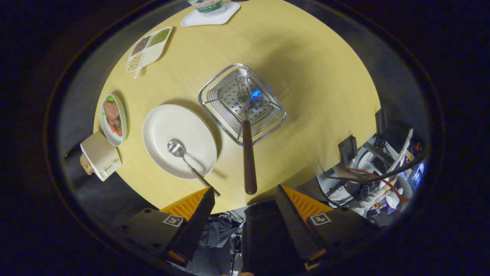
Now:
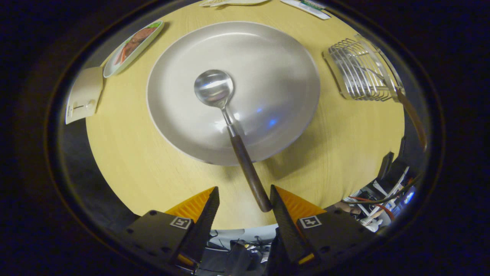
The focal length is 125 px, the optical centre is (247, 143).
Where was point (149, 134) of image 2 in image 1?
[163, 170]
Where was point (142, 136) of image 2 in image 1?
[160, 171]
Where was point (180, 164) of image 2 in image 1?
[183, 180]
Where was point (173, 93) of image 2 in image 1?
[162, 152]
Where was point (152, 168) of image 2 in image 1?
[172, 184]
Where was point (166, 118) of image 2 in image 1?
[166, 164]
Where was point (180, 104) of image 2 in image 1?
[168, 157]
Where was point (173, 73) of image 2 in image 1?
[155, 143]
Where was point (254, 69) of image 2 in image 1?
[185, 133]
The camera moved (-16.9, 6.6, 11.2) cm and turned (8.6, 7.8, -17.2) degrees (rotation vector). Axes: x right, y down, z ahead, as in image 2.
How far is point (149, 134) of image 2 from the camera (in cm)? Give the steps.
In image 1: (163, 170)
Lens distortion: too large to triangulate
Depth by eye ≈ 14.9 cm
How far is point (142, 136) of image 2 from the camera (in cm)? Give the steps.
In image 1: (160, 171)
Lens distortion: too large to triangulate
Depth by eye ≈ 14.9 cm
